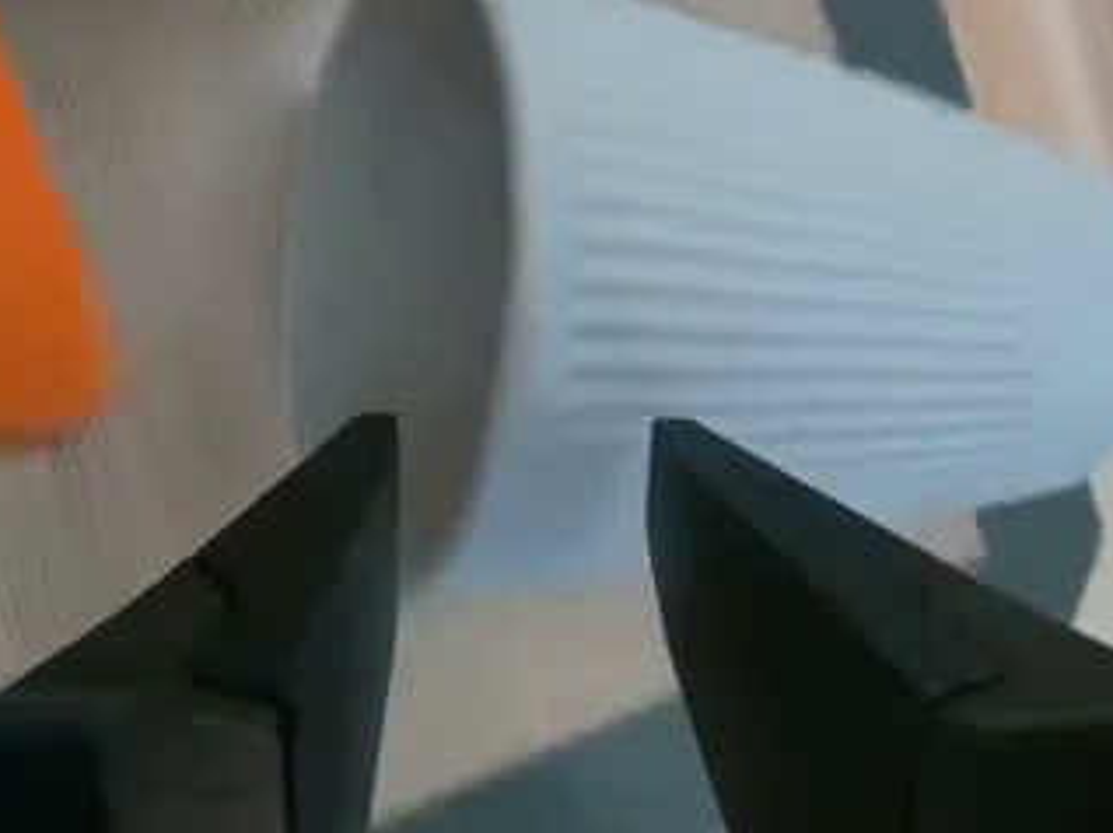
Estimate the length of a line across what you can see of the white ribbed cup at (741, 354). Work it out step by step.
Real size ≈ 13.3 cm
Opposite edges: (294, 210), (1094, 468)
Size in pixels = √((1094 − 294)² + (468 − 210)²) = 841 px
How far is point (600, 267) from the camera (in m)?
0.118
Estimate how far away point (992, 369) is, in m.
0.154
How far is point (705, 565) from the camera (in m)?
0.088
